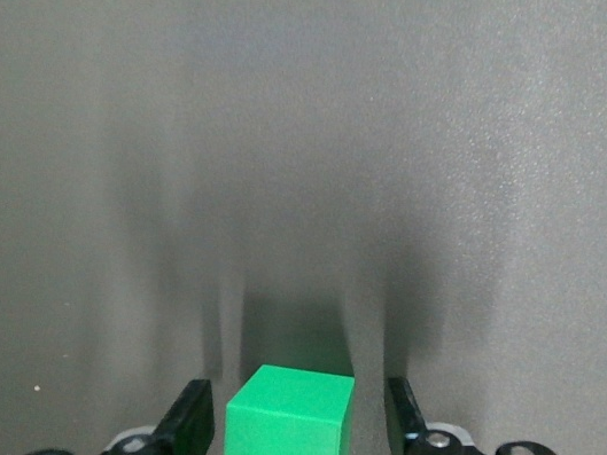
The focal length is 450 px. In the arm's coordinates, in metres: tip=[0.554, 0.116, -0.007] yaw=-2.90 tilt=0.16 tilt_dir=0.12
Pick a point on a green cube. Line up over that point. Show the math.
Green cube: at (286, 452)
Going straight down, the gripper lands at: (299, 418)
Error right in the picture ≈ 0.005 m, ignoring height (the point only appears left of the landing spot because of the viewpoint)
Error up in the picture ≈ 0.007 m, ignoring height (the point only appears below the landing spot because of the viewpoint)
Picture right, in the arm's axes = (cos(yaw), sin(yaw)) = (cos(-2.90), sin(-2.90)) = (-0.971, -0.239)
Picture up, in the arm's axes = (-sin(yaw), cos(yaw)) = (0.239, -0.971)
Move = error right · picture right + error up · picture up = 0.005 · (-0.971, -0.239) + 0.007 · (0.239, -0.971) = (-0.003, -0.008) m
Target = tip + move = (0.554, 0.116) + (-0.003, -0.008) = (0.551, 0.108) m
Distance to move = √((-0.003)² + (-0.008)²) = 0.009 m
Lined up already (within 0.02 m)? 0.009 < 0.02, so yes
